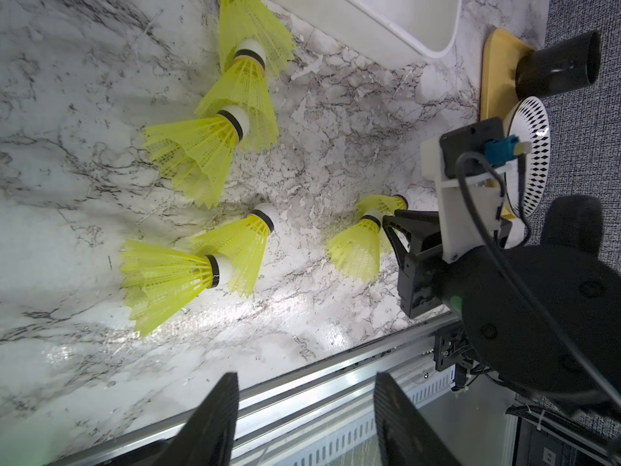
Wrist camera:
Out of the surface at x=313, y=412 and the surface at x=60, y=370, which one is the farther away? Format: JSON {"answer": "surface at x=313, y=412"}
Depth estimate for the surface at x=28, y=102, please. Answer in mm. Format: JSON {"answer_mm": 159}
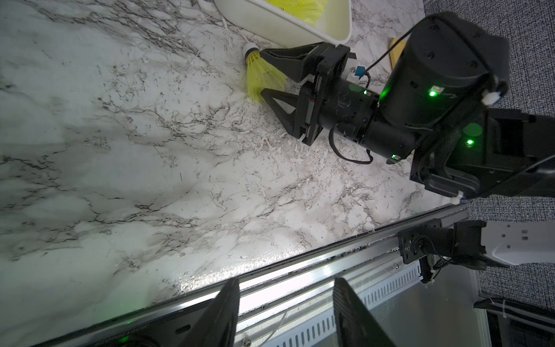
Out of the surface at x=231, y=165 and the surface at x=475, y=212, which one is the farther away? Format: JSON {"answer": "surface at x=475, y=212"}
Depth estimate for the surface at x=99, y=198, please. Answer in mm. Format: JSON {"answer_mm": 209}
